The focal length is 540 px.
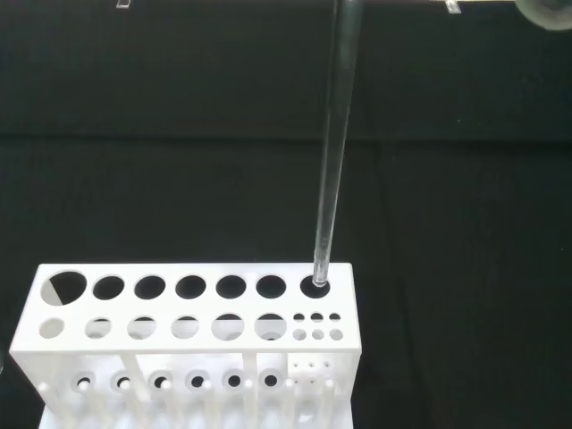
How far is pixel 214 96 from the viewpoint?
0.681 metres

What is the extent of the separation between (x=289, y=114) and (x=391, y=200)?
0.576 ft

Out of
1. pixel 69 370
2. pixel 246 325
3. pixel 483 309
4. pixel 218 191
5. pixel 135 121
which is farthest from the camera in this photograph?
pixel 135 121

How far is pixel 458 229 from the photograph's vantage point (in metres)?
0.544

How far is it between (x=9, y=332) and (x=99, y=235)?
117 millimetres

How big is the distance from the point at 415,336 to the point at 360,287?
0.064 meters

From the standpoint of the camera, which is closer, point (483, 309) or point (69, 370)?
point (69, 370)

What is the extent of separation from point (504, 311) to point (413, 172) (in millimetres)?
182

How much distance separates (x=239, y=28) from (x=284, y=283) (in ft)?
1.677

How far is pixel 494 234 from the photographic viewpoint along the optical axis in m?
0.540

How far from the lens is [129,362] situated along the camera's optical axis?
36.6 centimetres

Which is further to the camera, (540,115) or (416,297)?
(540,115)

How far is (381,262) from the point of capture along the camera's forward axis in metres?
0.514

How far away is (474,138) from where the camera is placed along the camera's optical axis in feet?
2.091

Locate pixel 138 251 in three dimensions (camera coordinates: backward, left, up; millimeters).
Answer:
(-516, 141, -34)

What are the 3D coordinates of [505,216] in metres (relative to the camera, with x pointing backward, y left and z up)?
(-0.556, -0.219, -0.002)

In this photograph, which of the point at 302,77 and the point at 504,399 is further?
the point at 302,77

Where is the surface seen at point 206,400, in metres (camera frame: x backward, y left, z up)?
(-0.379, 0.057, -0.129)

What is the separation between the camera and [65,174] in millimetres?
581

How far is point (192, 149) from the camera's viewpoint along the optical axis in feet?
2.012

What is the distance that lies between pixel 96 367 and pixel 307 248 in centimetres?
21.1

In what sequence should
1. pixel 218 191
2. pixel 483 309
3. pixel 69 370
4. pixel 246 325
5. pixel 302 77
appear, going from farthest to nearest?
pixel 302 77
pixel 218 191
pixel 483 309
pixel 69 370
pixel 246 325

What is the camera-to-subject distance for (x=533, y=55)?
75.9 centimetres
